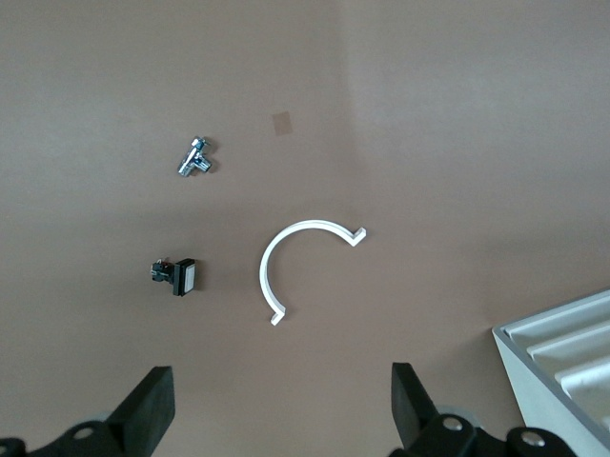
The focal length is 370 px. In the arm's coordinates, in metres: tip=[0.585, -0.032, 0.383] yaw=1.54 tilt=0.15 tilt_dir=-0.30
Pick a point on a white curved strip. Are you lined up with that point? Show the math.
White curved strip: at (356, 237)
Spot straight below the gripper: (311, 215)
Error right in the image ≈ 0.066 m
Error up in the image ≈ -0.031 m
Image right, in the arm's axes = (cos(yaw), sin(yaw)) = (cos(1.54), sin(1.54)) = (0.031, 1.000)
Image up, in the arm's axes = (-sin(yaw), cos(yaw)) = (-1.000, 0.031)
Move = error right × image right + error up × image up = 0.066 × (0.031, 1.000) + (-0.031) × (-1.000, 0.031) = (0.033, 0.065) m
New position = tip + move = (0.585, -0.032) + (0.033, 0.065) = (0.618, 0.033) m
Length of the move = √(0.033² + 0.065²) = 0.073 m
Lined up (within 0.02 m)? 0.073 ≥ 0.02, so no
